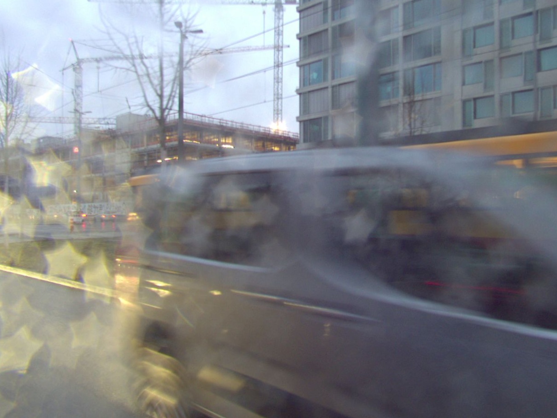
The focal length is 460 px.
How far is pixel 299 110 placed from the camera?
52.0 m

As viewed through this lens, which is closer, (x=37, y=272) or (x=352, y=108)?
(x=37, y=272)

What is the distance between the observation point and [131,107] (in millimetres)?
9336

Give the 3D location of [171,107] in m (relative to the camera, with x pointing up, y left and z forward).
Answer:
(2.01, 2.17, 9.39)

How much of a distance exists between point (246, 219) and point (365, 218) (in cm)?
85

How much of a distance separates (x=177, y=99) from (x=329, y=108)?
40588 mm

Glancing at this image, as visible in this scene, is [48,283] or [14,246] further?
[14,246]

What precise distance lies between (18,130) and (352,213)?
17456mm

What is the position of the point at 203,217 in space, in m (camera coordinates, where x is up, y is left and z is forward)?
(-0.05, 0.45, 2.76)

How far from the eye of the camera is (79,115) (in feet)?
172

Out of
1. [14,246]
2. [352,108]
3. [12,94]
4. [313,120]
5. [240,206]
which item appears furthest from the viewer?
[313,120]

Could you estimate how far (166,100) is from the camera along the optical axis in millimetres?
9698

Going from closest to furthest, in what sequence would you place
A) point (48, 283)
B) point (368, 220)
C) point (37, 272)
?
point (368, 220) → point (48, 283) → point (37, 272)

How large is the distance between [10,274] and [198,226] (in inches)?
400

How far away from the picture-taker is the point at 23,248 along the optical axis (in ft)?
59.8

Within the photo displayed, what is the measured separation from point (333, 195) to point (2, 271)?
1198 cm

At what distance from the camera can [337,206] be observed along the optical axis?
1.98 m

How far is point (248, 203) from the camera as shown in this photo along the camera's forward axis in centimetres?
267

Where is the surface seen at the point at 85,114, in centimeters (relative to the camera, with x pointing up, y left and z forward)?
(1037, 2173, 5259)

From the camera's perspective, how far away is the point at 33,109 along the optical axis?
1680 cm

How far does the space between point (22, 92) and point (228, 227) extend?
16982 mm

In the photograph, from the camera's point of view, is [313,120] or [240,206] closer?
[240,206]

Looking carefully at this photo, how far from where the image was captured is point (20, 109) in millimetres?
16427
